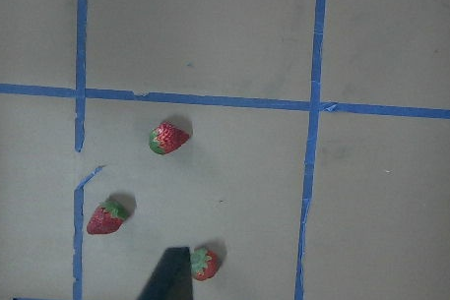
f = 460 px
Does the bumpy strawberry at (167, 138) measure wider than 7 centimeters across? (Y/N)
N
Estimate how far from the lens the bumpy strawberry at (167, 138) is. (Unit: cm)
Approximately 45.5 centimeters
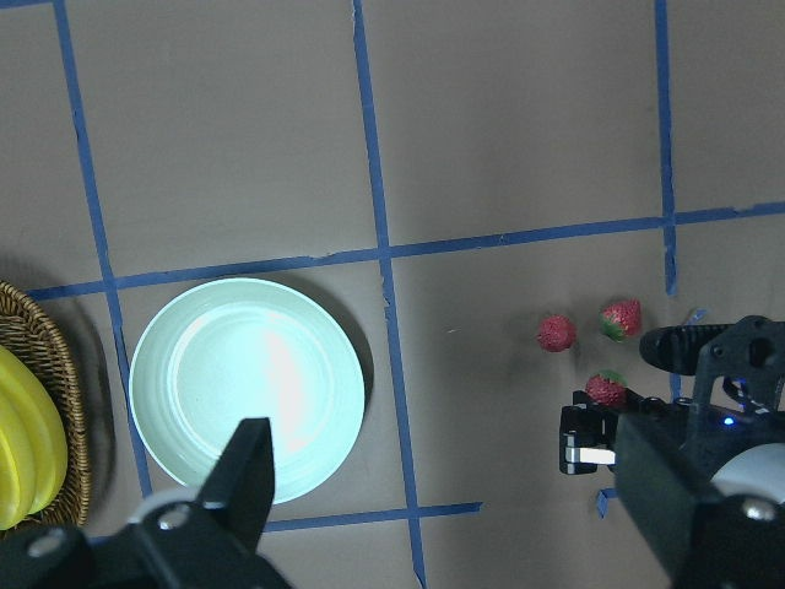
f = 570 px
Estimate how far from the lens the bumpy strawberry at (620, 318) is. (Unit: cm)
Approximately 46.2 centimeters
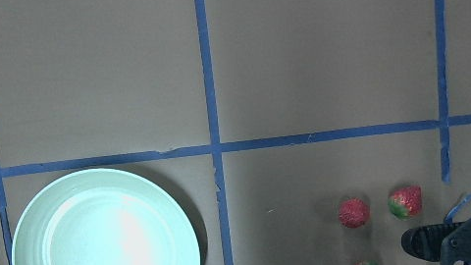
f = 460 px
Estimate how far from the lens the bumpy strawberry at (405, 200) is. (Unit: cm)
Approximately 46.1 centimeters
